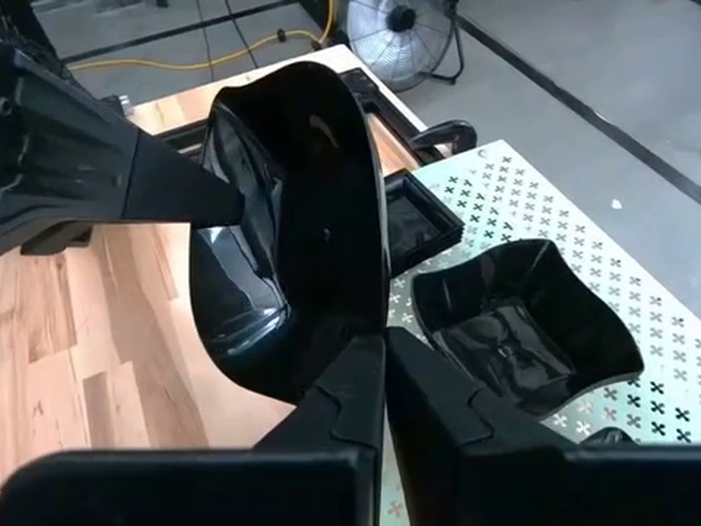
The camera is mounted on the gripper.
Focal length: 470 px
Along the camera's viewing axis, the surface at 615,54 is 230.8 centimeters out.
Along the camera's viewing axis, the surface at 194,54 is 248.8 centimeters out.
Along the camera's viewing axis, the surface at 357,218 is 12.5 centimeters out.
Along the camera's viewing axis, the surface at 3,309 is 45.8 centimeters out.
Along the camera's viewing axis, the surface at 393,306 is 28.3 centimeters out.
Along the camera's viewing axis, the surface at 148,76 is 236.9 centimeters out.
